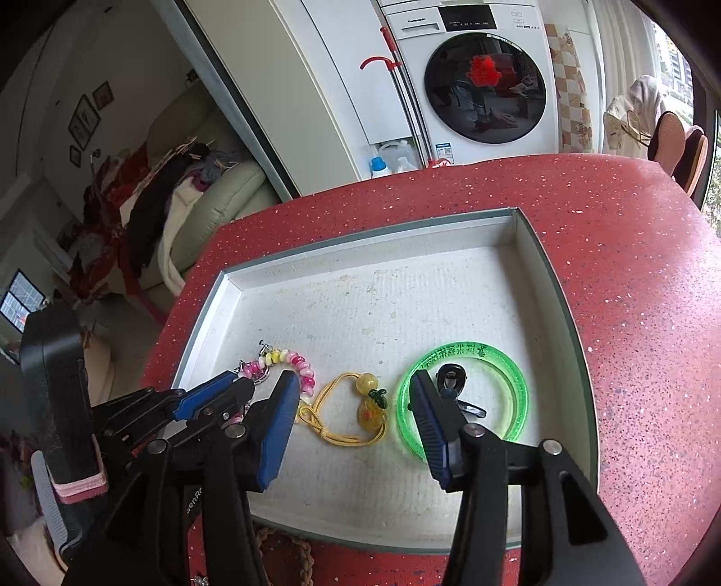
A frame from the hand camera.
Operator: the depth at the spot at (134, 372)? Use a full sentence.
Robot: The camera is separated from the spot at (134, 372) by 129.4 centimetres.
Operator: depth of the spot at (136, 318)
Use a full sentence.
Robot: The spot at (136, 318) has a depth from the camera of 164.2 centimetres.
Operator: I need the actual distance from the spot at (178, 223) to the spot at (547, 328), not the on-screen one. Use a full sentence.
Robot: A straight line from the spot at (178, 223) to the spot at (547, 328) would be 107.5 centimetres long.
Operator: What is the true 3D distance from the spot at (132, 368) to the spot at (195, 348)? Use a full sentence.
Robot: Taking depth into account, the spot at (132, 368) and the spot at (195, 348) are 171.5 centimetres apart.
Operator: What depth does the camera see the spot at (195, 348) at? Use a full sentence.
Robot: The camera is separated from the spot at (195, 348) by 22.6 centimetres.
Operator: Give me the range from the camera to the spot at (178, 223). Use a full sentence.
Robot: From the lens, the spot at (178, 223) is about 83.2 centimetres away.
